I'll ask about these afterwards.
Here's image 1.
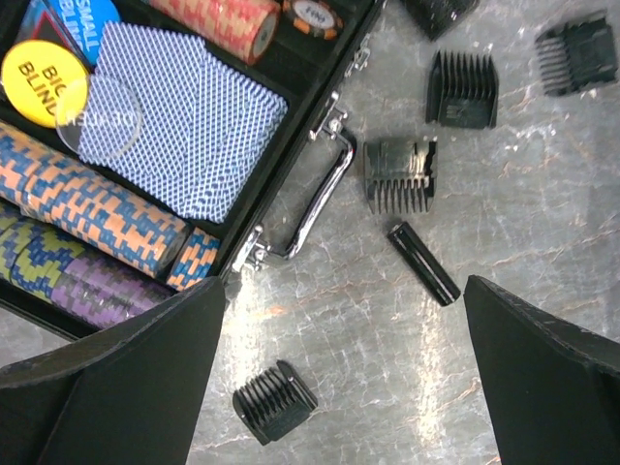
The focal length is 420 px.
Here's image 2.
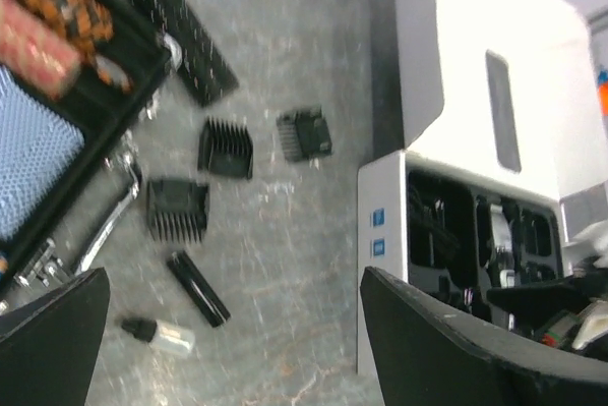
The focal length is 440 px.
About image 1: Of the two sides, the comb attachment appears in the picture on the right.
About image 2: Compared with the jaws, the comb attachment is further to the left in the image.
